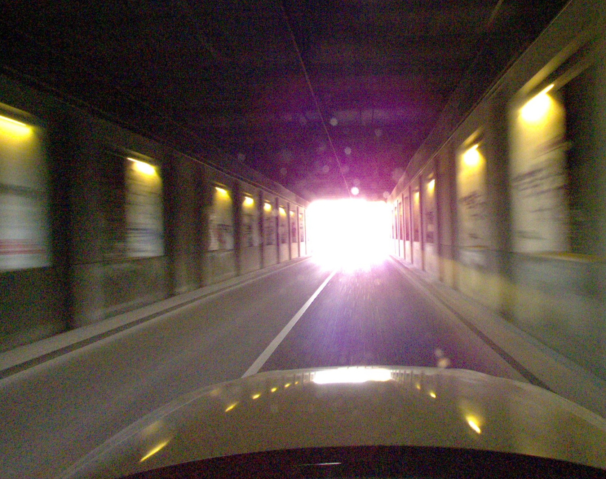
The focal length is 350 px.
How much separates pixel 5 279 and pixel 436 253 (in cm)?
955

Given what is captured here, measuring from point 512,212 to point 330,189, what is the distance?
17703 mm

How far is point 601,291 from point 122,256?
9.02 metres

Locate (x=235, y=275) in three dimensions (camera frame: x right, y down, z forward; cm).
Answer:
(-243, 134, 1402)

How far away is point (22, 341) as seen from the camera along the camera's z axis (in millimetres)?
5784

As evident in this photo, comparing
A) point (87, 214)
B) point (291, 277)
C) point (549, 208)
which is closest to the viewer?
point (549, 208)

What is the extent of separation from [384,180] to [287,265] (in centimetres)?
721

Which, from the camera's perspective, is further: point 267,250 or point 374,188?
point 374,188

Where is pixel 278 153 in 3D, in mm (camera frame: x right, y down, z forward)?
(-804, -3159, 13321)

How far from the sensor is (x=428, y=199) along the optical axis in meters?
12.4

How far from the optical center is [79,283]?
7123 millimetres

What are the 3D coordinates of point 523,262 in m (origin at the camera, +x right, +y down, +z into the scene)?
(3.12, 0.33, 4.50)

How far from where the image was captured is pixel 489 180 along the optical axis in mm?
5780

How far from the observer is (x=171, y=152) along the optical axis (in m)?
9.69

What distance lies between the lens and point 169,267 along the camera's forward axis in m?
9.69

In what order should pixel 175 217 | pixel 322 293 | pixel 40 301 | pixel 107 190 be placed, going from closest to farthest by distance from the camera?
pixel 40 301
pixel 107 190
pixel 322 293
pixel 175 217

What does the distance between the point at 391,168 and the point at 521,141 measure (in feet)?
37.6

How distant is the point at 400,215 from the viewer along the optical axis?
70.9ft

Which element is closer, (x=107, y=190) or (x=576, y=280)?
(x=576, y=280)

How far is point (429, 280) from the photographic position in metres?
10.4

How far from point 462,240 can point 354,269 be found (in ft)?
27.1

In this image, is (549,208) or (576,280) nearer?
(576,280)

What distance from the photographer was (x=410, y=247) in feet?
54.8
